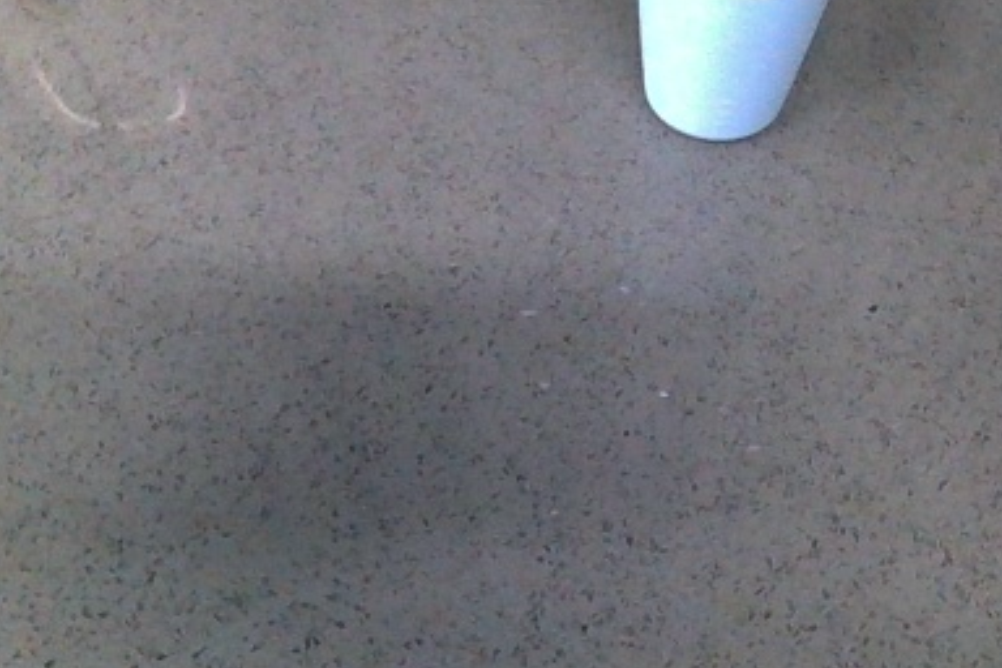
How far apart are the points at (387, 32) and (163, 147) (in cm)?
11.1
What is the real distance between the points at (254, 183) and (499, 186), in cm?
9.7
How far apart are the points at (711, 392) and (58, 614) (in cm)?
21.1
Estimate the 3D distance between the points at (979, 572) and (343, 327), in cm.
22.2
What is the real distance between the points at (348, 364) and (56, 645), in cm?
11.7
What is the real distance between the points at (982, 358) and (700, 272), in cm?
10.3
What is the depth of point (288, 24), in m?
0.46
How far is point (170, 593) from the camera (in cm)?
30.0
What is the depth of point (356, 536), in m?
0.31
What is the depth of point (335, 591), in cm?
30.1
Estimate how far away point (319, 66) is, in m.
0.44
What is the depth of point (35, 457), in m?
0.33
